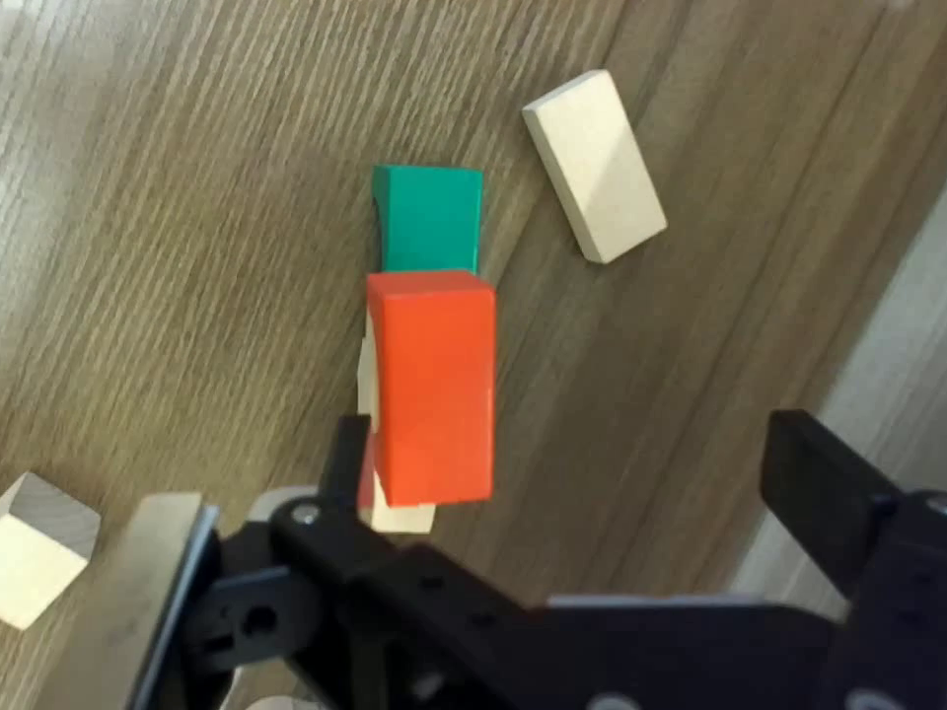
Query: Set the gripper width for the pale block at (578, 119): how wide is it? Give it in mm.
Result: I'd estimate 31 mm.
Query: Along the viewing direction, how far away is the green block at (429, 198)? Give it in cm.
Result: That's 21.8 cm.
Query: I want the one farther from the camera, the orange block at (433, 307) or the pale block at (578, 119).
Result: Looks like the pale block.
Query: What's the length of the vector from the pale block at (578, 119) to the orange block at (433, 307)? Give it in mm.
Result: Somewhere around 95 mm.
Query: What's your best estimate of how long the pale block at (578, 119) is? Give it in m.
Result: I make the pale block at (578, 119) about 0.061 m.
